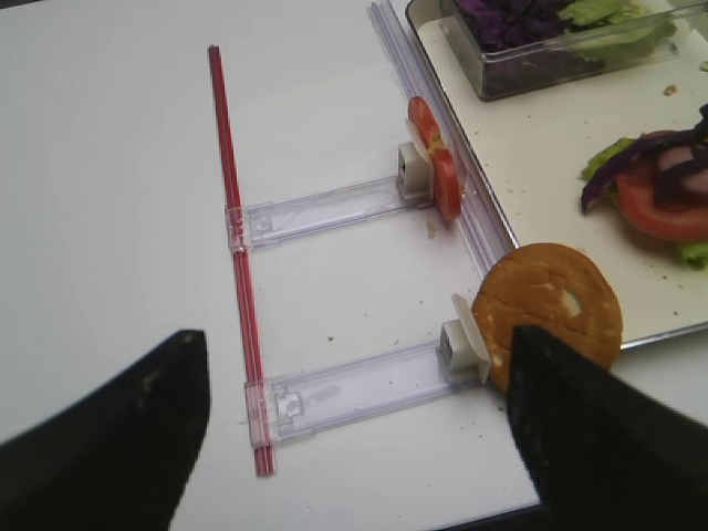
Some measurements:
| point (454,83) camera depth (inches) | 18.6 |
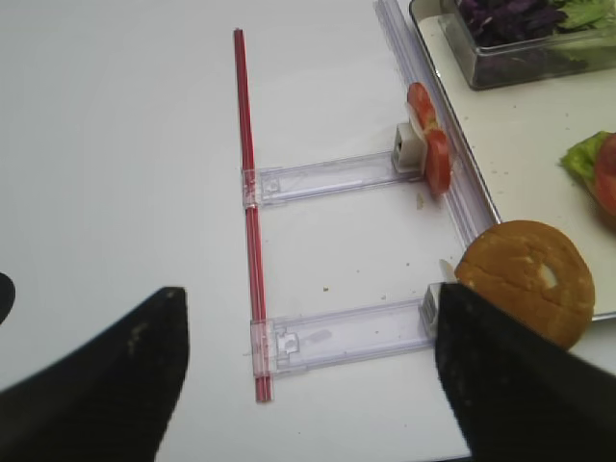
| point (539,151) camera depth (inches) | 15.8 |
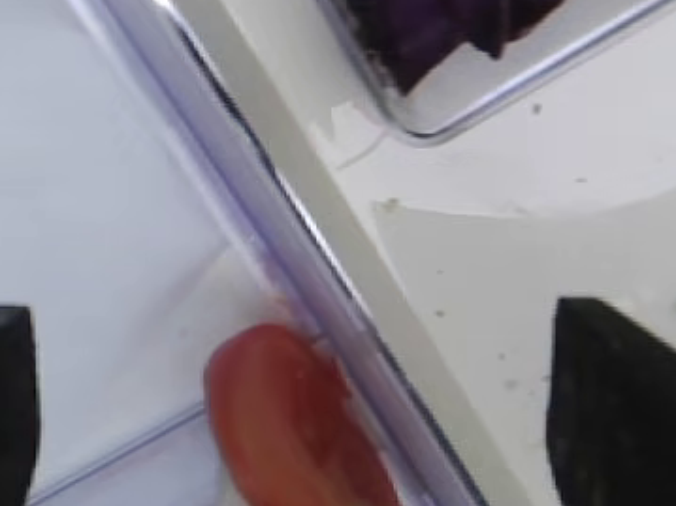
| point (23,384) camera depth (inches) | 4.5 |
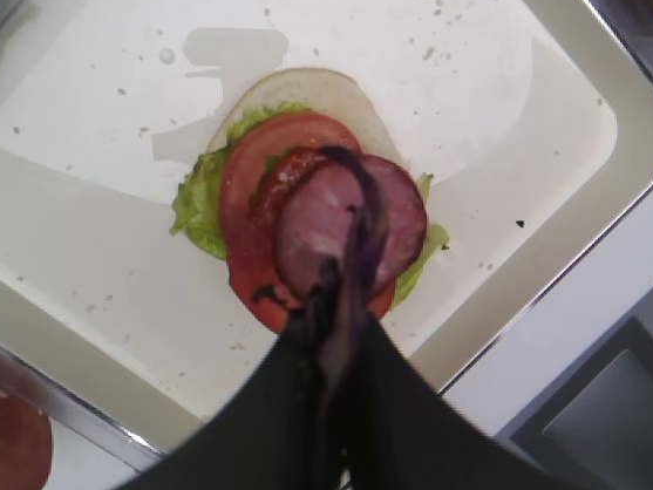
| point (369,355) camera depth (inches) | 3.8 |
